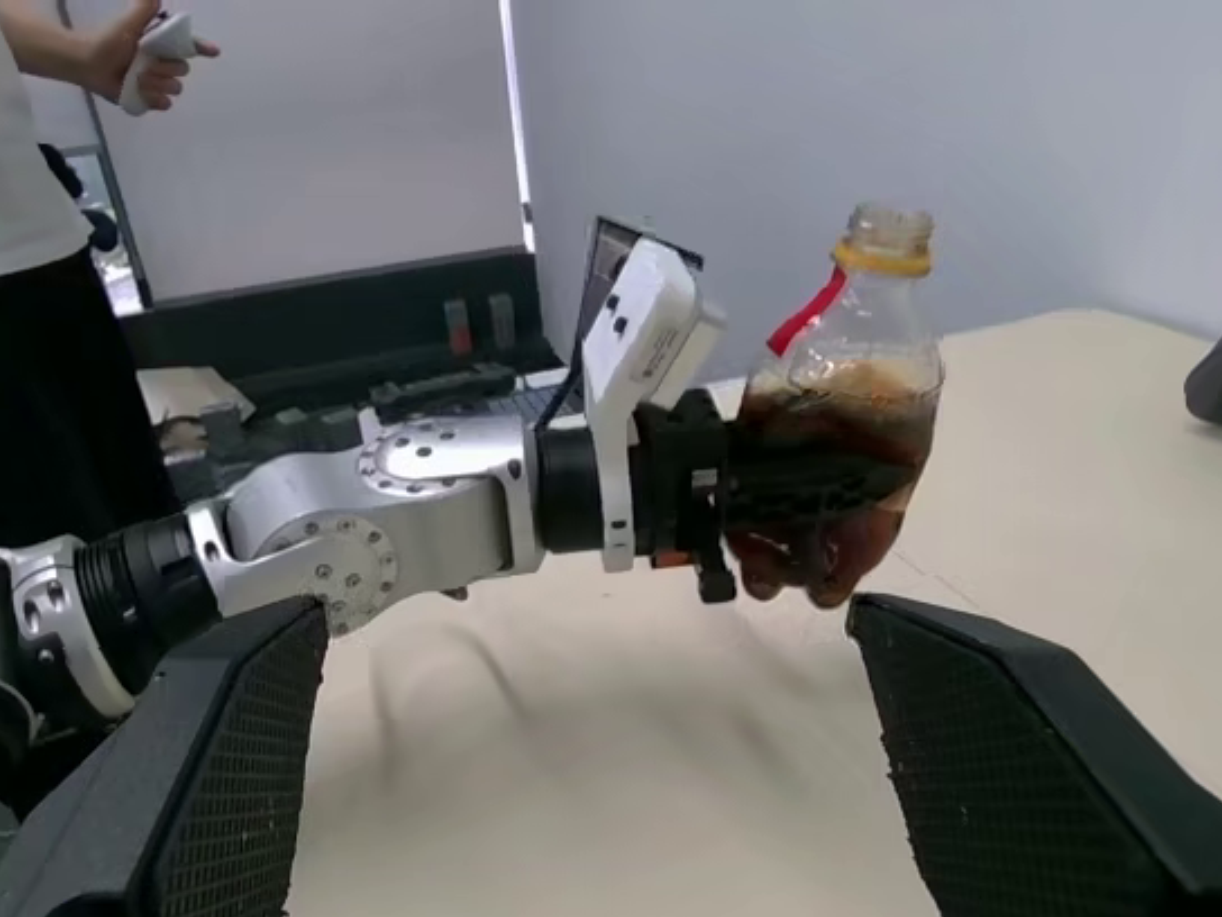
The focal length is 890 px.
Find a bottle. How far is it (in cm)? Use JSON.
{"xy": [850, 383], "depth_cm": 28.6}
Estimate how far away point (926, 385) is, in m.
0.287
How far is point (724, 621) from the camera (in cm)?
44.0
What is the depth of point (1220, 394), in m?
0.525
